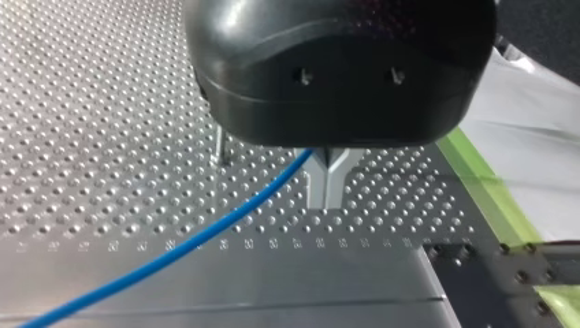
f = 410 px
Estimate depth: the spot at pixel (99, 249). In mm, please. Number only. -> 304
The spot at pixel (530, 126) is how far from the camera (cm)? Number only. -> 58.2
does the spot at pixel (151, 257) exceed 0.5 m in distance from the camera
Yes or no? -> No.
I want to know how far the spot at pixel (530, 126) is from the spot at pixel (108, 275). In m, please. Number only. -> 0.560
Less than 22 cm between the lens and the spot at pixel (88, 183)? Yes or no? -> No.
